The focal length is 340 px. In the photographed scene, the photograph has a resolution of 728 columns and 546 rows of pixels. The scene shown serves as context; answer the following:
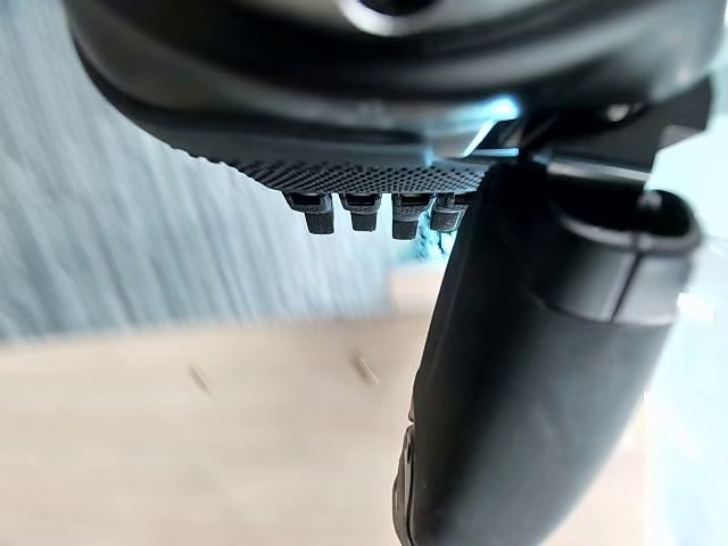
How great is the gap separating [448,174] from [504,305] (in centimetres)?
3.1

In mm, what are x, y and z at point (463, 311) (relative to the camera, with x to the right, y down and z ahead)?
(14, 4, 56)

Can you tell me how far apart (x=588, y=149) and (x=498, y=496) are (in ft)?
0.20

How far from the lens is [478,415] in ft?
0.19

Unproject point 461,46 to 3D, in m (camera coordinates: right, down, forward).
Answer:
(0.010, -0.029, 0.040)

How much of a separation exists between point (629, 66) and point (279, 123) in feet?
0.15

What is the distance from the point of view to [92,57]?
0.152 ft

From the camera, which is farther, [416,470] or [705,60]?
[416,470]

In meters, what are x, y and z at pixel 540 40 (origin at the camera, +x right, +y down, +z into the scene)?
(0.019, -0.029, 0.039)

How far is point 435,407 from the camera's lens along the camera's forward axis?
6.4 cm

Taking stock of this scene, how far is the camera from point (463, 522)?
0.07 meters

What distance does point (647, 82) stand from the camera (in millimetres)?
43

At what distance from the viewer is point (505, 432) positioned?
0.184ft

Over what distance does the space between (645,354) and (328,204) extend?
0.420 feet

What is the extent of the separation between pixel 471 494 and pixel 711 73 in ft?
0.25

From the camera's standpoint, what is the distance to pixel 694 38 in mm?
40

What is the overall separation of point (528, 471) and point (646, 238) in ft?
0.14

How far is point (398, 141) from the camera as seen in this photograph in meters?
0.05

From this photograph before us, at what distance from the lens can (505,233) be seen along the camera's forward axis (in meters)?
0.05

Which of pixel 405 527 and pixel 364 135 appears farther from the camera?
pixel 405 527

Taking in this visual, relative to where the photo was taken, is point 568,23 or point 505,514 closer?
point 568,23
